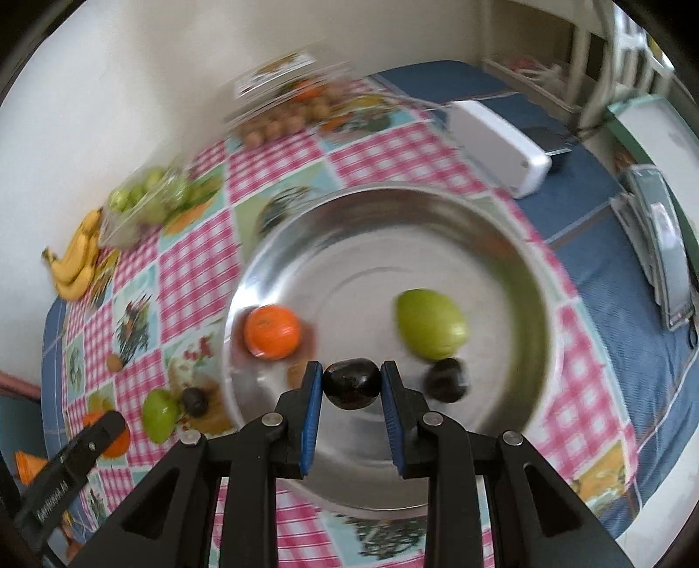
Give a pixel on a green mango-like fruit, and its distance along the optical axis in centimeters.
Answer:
(430, 323), 15.1 centimeters

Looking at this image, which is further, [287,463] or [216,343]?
[216,343]

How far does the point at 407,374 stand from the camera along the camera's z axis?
17.5cm

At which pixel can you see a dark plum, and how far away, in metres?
(351, 384), 0.111 metres

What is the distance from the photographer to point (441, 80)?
0.956 ft

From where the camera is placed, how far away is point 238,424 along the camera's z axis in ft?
0.512

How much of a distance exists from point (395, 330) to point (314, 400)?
10.7cm

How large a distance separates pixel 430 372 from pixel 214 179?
352 millimetres

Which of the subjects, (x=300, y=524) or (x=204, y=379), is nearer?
(x=300, y=524)

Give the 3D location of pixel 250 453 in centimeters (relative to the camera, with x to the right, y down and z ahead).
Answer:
(-2.7, 4.2, 6.2)

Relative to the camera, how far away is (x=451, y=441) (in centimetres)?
6.7

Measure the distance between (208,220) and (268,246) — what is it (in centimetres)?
13.7

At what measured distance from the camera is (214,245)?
0.853 feet

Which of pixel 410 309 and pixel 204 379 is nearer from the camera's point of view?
pixel 410 309

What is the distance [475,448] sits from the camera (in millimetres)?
68

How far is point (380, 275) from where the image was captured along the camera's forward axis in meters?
0.204

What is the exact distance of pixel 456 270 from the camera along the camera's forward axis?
7.45 inches

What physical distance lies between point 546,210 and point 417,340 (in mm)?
181

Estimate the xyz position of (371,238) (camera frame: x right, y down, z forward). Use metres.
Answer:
(0.019, -0.050, 0.213)
